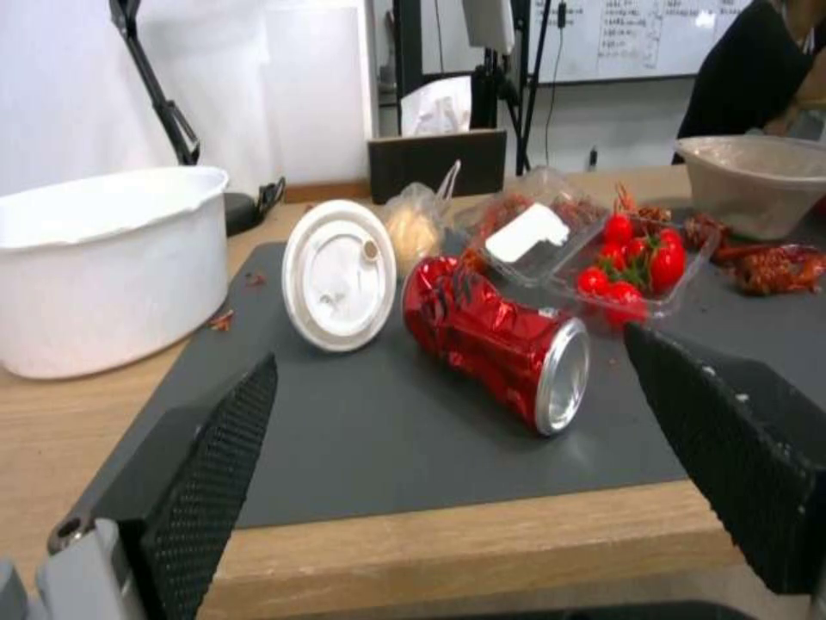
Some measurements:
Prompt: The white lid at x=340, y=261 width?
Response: 8.7 cm

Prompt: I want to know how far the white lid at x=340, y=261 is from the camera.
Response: 32.2 cm

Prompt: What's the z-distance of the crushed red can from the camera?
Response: 23.7 cm

